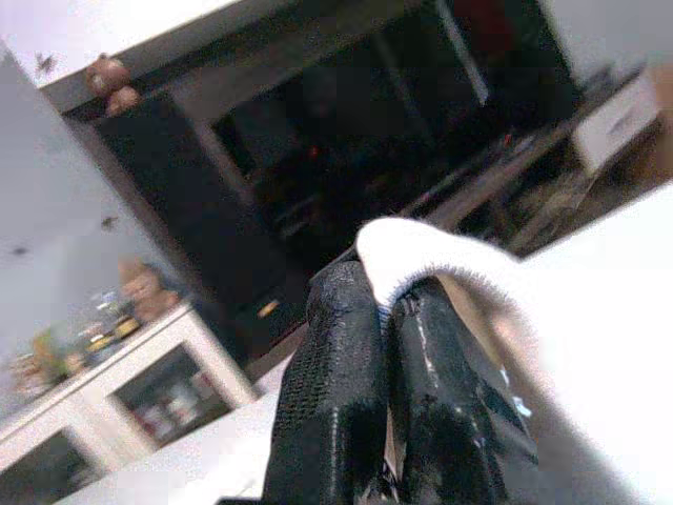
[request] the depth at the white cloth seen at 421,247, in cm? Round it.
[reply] approx. 8 cm
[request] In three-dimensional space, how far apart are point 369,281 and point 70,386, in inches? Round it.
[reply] approx. 48 in
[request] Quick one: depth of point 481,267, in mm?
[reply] approx. 79 mm
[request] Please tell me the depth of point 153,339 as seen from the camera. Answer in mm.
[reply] approx. 1115 mm
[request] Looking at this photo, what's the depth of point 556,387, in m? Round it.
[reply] approx. 0.08 m
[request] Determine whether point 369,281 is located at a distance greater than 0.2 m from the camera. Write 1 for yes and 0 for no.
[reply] 0
